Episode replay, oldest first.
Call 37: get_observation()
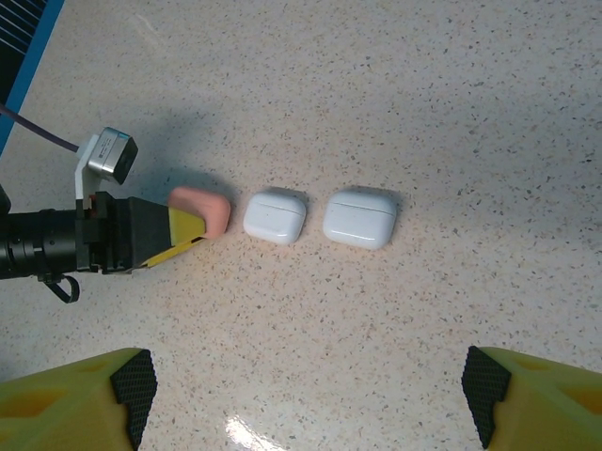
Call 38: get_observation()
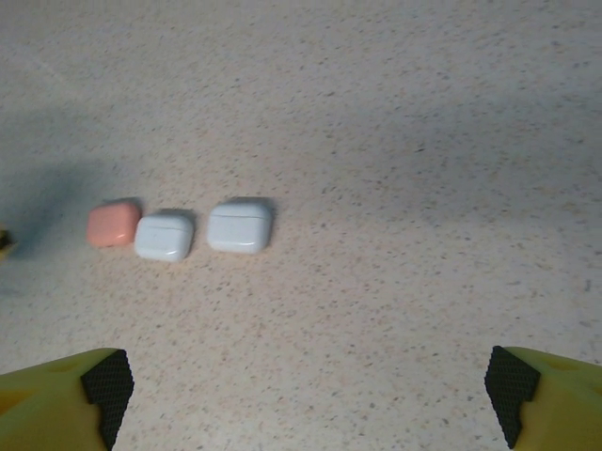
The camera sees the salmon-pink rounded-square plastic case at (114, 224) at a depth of 0.364 m.
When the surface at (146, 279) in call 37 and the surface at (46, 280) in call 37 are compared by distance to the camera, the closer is the surface at (46, 280) in call 37.
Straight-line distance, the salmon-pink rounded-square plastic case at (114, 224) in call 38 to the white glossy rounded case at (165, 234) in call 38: 0.064 m.
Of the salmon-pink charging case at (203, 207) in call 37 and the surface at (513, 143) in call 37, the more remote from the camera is the salmon-pink charging case at (203, 207) in call 37.
